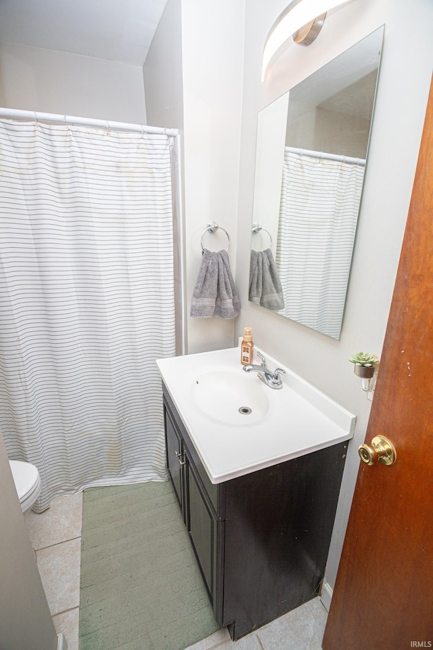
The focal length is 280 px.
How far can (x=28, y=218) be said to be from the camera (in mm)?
1257

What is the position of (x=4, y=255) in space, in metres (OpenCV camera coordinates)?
(-0.95, -0.31, 1.25)

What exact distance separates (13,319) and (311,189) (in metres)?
1.43

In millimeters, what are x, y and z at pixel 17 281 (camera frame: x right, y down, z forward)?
(-930, -204, 1296)

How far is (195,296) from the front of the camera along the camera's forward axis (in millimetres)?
1497

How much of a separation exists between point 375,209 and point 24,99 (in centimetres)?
225

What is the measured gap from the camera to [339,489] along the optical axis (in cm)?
104

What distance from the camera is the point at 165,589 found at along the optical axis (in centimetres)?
124

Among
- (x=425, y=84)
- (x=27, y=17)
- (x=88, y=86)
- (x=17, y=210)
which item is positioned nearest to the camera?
(x=425, y=84)

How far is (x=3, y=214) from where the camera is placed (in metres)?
1.21

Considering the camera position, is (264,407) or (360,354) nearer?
(360,354)

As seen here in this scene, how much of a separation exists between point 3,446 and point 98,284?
2.94ft

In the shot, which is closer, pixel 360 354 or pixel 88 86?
pixel 360 354

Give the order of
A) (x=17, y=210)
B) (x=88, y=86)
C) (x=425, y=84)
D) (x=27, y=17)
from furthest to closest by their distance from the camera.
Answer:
(x=88, y=86) → (x=27, y=17) → (x=17, y=210) → (x=425, y=84)

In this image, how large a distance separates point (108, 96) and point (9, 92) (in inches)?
23.4

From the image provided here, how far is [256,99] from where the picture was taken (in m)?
1.28

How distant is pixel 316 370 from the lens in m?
1.09

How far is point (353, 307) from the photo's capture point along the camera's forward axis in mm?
902

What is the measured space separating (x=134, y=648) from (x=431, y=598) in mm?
1092

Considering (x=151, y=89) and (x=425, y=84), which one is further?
(x=151, y=89)

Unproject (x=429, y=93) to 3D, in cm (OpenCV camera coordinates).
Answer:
(41, -45, 54)

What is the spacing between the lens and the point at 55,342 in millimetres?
1440

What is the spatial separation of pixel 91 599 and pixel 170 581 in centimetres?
34
